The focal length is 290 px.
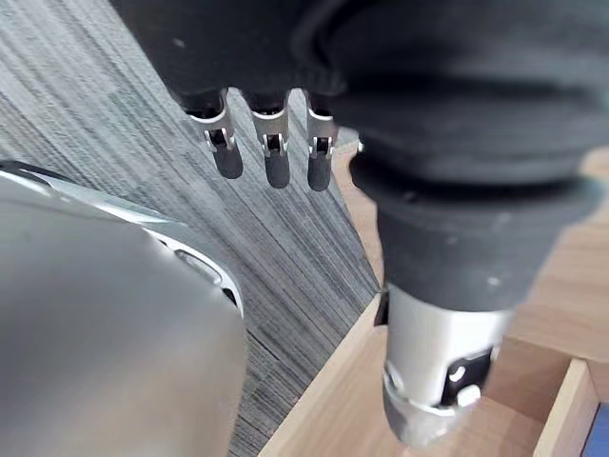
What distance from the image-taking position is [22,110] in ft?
1.374

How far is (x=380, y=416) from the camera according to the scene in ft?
2.587

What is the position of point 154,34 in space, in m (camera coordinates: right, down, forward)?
(-0.037, -0.049, 0.068)

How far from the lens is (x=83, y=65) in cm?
45.5

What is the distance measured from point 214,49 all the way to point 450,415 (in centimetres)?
11.2

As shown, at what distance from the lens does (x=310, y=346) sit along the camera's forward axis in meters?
0.726

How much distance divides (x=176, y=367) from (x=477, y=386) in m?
0.136

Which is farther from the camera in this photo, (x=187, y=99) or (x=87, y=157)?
(x=87, y=157)

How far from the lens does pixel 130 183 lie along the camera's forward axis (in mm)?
500

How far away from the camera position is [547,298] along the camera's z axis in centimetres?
43.1

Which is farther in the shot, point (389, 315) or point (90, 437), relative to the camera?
point (90, 437)

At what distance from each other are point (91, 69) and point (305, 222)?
1.567 ft

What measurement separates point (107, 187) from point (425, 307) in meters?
0.566

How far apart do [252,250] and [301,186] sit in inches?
7.68

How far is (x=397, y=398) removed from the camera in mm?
83

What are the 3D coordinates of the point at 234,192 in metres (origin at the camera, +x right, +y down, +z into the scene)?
(-0.163, -0.096, 0.603)

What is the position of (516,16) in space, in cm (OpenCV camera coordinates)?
(2.6, -2.9, 3.7)

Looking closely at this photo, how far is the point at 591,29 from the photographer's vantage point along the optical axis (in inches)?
1.50

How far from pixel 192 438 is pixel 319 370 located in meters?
0.654

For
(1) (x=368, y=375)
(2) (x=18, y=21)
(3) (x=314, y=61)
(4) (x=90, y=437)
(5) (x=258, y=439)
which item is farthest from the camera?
(1) (x=368, y=375)

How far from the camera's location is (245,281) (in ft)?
2.049

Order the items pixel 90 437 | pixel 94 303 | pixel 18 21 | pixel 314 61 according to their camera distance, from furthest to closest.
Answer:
pixel 18 21 → pixel 94 303 → pixel 90 437 → pixel 314 61

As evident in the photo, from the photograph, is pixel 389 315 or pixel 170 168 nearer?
pixel 389 315
